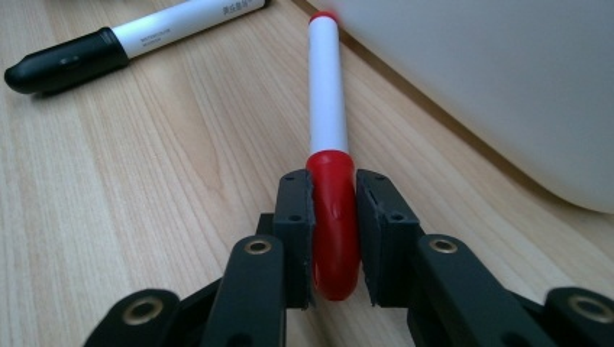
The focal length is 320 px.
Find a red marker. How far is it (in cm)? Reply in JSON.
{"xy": [329, 162], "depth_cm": 9.7}
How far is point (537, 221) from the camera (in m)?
0.122
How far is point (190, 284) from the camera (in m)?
0.105
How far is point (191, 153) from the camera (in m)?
0.131
